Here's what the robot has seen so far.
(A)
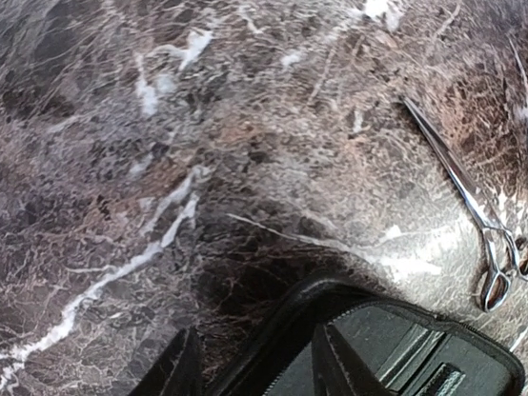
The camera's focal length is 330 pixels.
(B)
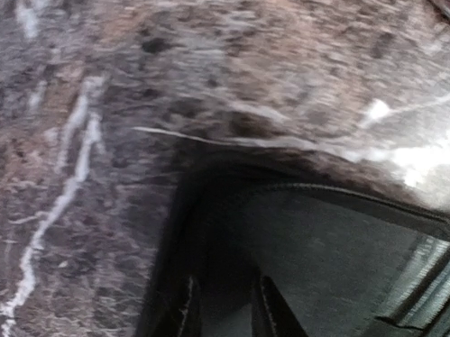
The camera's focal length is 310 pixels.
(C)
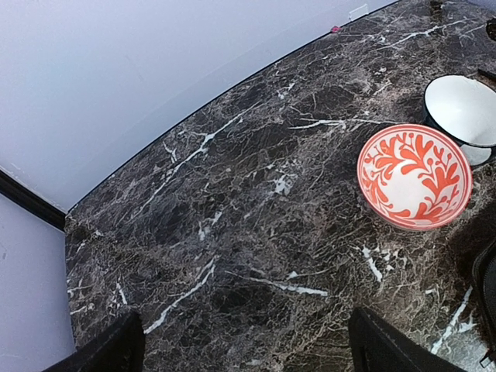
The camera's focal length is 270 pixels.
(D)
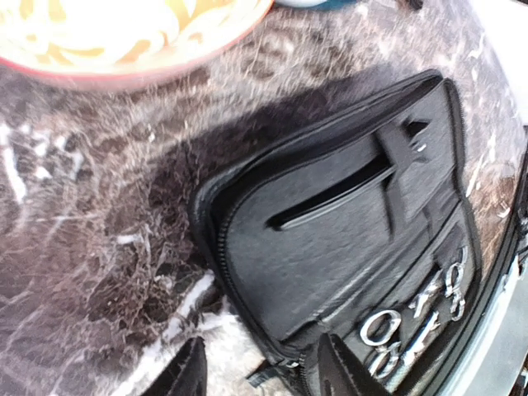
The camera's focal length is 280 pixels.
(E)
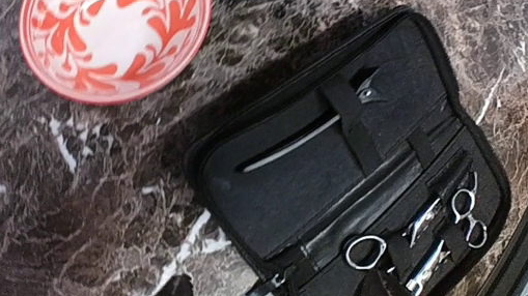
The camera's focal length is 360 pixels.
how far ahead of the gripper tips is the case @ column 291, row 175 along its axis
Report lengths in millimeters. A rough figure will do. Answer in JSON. {"estimate_mm": 121}
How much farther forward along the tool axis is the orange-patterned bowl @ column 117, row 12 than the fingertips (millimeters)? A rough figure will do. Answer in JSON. {"estimate_mm": 167}
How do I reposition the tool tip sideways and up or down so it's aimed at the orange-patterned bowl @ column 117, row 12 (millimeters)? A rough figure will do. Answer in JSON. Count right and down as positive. {"right_mm": -111, "down_mm": -53}
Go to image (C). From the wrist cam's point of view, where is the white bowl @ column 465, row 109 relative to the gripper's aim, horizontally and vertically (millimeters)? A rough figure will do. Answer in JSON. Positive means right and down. {"right_mm": 267, "down_mm": -78}
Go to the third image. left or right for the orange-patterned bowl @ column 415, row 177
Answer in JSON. {"estimate": "right"}
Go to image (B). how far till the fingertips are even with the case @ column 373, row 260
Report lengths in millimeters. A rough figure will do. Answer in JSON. {"estimate_mm": 7}
